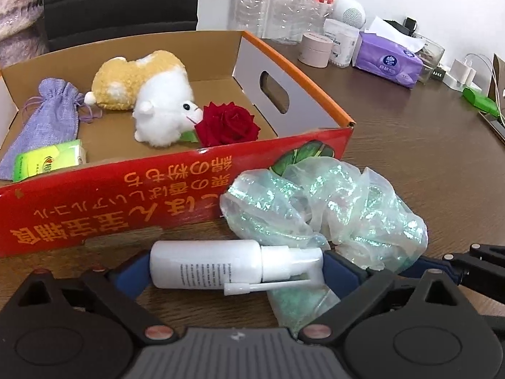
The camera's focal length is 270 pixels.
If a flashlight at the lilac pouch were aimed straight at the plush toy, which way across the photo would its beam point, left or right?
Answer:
Right
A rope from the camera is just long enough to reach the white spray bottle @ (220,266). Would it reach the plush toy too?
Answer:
No
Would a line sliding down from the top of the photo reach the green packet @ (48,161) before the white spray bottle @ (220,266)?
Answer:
Yes
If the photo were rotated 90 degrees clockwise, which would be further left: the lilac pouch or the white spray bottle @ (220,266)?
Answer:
The white spray bottle
